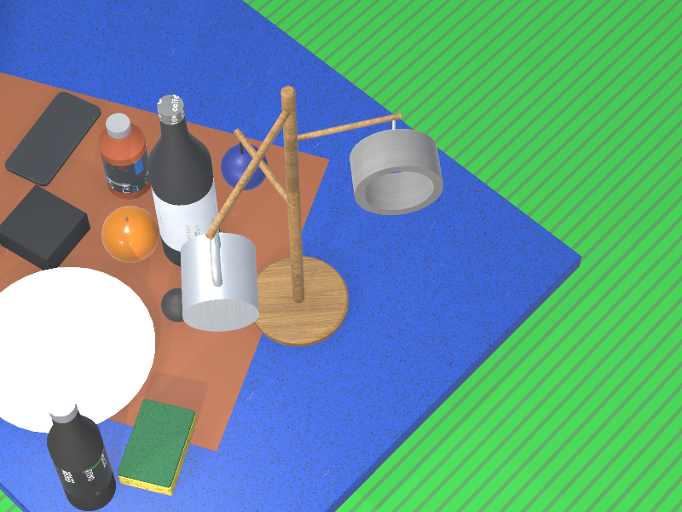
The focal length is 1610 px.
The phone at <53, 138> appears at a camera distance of 7 feet.
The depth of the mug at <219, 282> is 5 feet.
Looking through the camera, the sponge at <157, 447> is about 6 feet away.
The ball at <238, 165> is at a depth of 6 feet.
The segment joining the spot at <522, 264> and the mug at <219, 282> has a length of 2 feet.
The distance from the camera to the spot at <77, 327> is 7 feet.
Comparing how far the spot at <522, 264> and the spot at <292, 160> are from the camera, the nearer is the spot at <292, 160>.
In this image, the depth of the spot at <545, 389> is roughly 9 feet.
